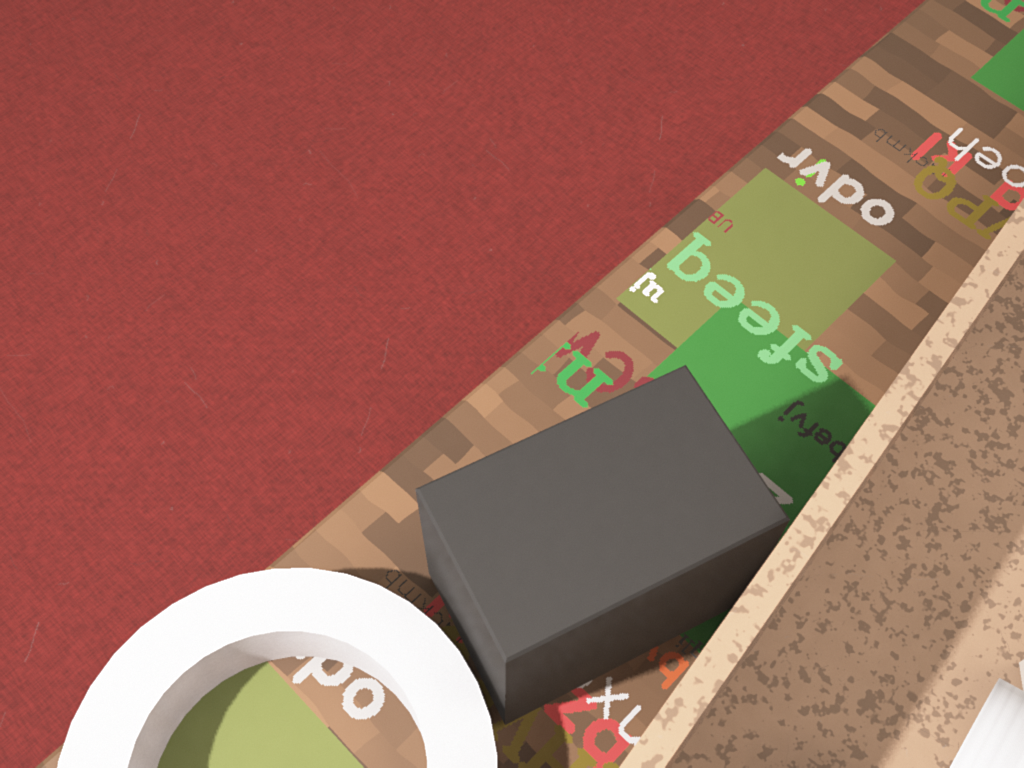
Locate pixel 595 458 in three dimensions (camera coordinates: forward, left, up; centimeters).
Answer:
(29.8, -2.1, -1.9)

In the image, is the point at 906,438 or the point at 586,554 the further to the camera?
the point at 906,438

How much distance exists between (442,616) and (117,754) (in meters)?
0.094

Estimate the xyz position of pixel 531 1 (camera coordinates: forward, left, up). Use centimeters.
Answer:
(135.1, -2.2, 43.7)

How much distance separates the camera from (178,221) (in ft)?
3.925

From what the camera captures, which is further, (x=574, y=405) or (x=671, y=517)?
(x=574, y=405)

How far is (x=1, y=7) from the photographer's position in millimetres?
1341

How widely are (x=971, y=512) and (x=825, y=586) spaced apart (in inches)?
2.07

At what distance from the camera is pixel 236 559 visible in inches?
40.19

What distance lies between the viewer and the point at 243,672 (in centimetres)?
33.4

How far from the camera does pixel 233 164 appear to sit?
1.233m

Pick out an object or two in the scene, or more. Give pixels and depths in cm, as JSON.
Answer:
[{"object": "box", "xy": [596, 540], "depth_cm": 28.7}]

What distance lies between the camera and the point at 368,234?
1190 mm

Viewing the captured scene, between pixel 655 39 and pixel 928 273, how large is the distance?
98.5cm

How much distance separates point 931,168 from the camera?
424 millimetres

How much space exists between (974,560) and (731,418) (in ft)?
0.271

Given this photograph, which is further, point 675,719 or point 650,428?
point 650,428

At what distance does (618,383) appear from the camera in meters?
0.380
